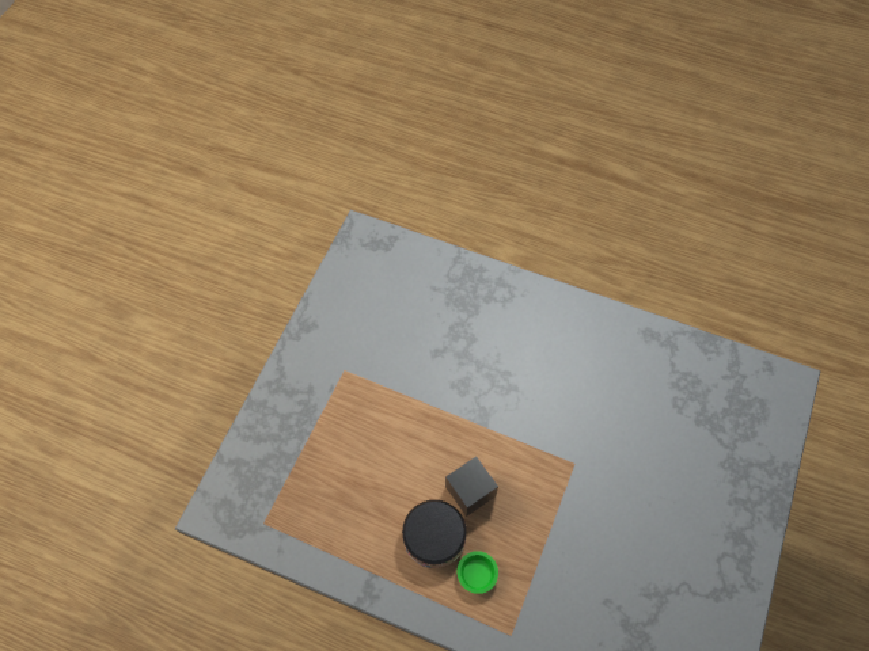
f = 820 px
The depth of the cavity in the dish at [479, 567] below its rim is 12 mm.
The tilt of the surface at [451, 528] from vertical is 90°.
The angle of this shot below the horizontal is 63°.
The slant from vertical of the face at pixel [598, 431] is 90°.
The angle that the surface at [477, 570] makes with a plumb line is 90°.
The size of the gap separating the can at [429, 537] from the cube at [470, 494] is 8 mm.
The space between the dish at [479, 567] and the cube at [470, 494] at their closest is 50 mm.
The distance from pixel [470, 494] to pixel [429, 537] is 77 mm.
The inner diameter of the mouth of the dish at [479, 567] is 44 mm.
